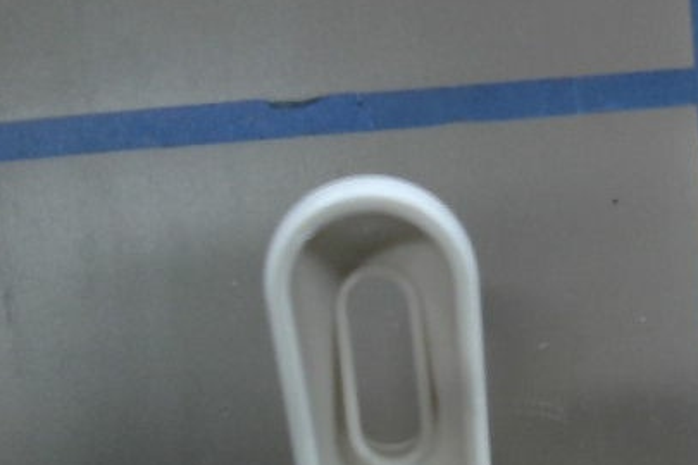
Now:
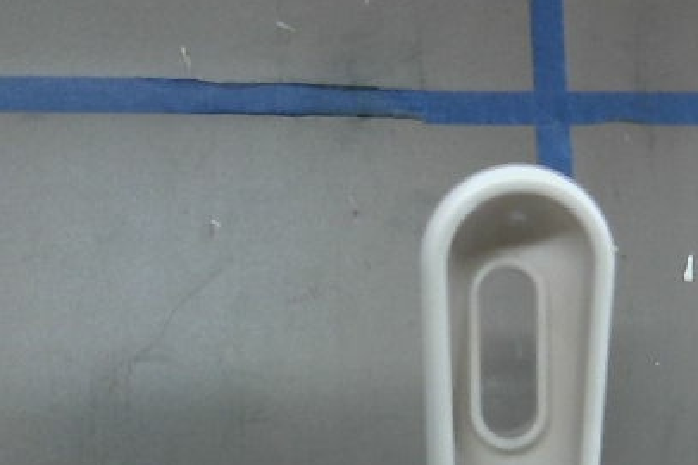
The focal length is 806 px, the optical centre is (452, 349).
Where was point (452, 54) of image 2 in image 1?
out of view
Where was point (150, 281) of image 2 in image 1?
out of view
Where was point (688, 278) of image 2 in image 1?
out of view
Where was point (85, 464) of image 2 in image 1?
out of view
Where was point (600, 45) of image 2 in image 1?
out of view
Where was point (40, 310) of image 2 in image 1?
out of view
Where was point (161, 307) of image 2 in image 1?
out of view
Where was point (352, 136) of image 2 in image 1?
out of view
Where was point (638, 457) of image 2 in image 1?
out of view
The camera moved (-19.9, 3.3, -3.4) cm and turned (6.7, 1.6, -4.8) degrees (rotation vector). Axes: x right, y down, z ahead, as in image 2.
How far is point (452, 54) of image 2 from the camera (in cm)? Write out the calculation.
Same point in image 1: out of view, so can't triangulate
Depth: about 23.3 cm
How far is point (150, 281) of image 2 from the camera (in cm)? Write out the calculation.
Same point in image 1: out of view, so can't triangulate
Depth: about 22.1 cm
